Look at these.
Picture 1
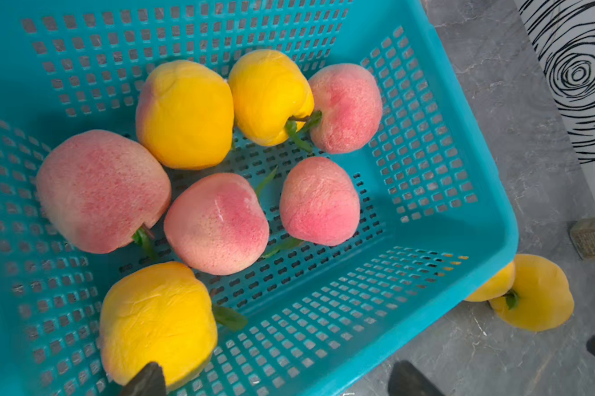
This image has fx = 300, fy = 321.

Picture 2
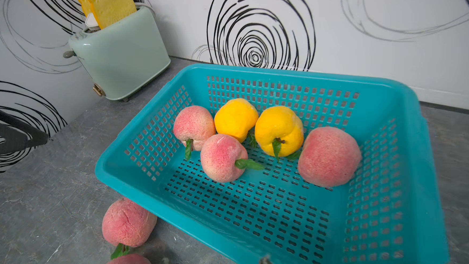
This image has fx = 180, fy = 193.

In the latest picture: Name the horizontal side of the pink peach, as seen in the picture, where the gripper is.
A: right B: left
B: left
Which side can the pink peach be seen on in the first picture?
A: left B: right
A: left
